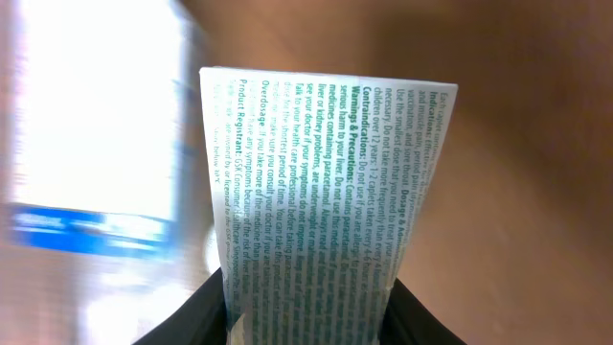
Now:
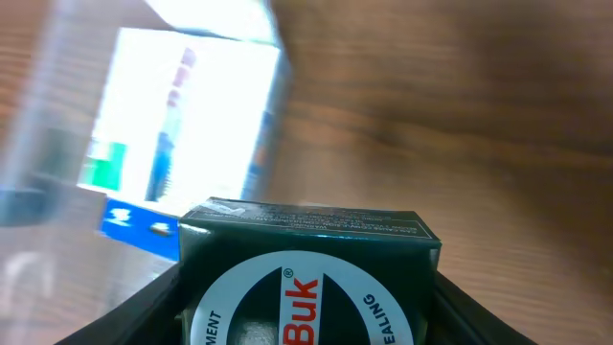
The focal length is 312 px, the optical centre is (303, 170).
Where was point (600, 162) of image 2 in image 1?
[497, 129]
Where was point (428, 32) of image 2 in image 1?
out of view
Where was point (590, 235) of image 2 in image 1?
[485, 201]
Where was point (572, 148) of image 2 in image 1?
[473, 116]
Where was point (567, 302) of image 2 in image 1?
[463, 264]
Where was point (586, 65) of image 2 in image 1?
[488, 28]
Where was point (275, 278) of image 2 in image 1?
moved
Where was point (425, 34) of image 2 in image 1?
out of view
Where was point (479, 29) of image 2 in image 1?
out of view
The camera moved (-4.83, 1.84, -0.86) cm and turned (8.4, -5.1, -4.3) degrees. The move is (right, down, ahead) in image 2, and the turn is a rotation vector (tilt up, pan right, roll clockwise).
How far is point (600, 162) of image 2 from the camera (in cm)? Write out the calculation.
Match in image 1: (497, 129)
Lens distortion: small
Without the rotation = (497, 129) rotated by (-8.4, 5.1, 4.3) degrees = (538, 190)
Disparity in x = 538 - 600 = -62 px
Pixels from centre = 538 - 303 = 235 px
Depth = (focal length * move right - pixels from centre * move ahead) / disparity = (312 * (-4.83) - 235 * (-0.86)) / (-62) = (-1506.96 - (-202.1)) / (-62) = -1304.86 / (-62) = 21.0 cm
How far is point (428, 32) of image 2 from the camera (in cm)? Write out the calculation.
Match in image 1: out of view, so can't triangulate
Depth ~ 24.1 cm
